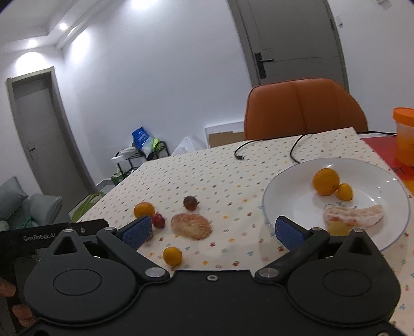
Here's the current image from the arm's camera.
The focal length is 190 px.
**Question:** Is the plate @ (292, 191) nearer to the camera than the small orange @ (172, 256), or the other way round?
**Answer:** the small orange

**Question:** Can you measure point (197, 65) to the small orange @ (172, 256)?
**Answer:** 172.6 centimetres

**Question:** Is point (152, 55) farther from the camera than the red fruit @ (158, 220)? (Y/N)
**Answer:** Y

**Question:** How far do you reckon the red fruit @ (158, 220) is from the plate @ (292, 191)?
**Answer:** 21.7 centimetres

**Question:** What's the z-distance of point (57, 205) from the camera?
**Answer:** 119.7 centimetres

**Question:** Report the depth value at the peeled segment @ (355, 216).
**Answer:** 17.7 centimetres

